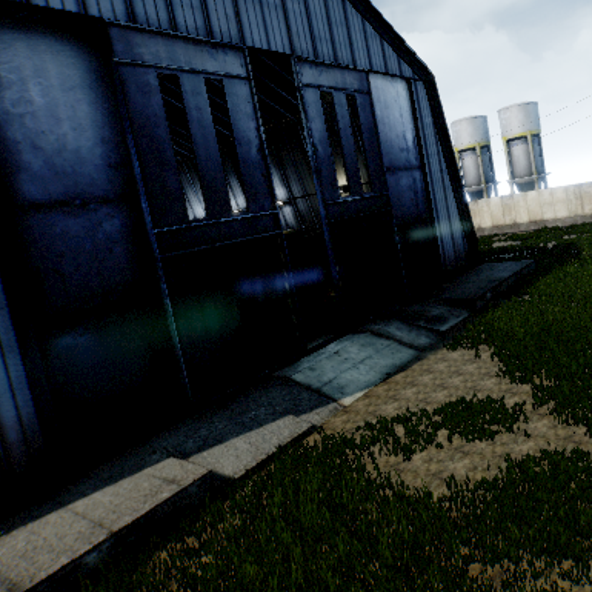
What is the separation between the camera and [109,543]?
31.1 feet

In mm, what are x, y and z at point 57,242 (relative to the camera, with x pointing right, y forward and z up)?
(-5547, 12743, 1366)

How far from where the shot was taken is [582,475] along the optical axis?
8.19 m

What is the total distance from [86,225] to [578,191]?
134ft

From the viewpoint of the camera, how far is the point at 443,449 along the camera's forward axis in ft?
34.5

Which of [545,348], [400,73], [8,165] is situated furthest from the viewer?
[400,73]

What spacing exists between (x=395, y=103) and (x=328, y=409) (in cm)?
1549

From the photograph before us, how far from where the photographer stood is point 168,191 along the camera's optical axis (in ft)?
46.0

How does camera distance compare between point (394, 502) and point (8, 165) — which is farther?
point (8, 165)

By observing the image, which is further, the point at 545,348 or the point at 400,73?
the point at 400,73

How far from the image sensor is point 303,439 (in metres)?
12.8

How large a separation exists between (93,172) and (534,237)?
33743 mm

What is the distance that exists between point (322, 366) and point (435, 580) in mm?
9206

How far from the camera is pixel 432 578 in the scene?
6711 millimetres

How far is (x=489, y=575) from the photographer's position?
275 inches

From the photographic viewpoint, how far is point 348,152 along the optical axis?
769 inches

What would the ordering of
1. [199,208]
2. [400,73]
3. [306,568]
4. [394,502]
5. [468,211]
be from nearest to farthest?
1. [306,568]
2. [394,502]
3. [400,73]
4. [468,211]
5. [199,208]

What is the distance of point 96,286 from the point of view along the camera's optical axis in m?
13.4

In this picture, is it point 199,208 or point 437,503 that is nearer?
point 437,503

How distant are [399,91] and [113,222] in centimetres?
1548

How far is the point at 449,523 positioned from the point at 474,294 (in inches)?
562

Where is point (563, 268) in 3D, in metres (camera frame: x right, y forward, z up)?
(13.74, 23.34, 1.41)

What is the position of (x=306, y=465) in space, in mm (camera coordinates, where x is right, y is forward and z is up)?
(334, 10999, -3571)
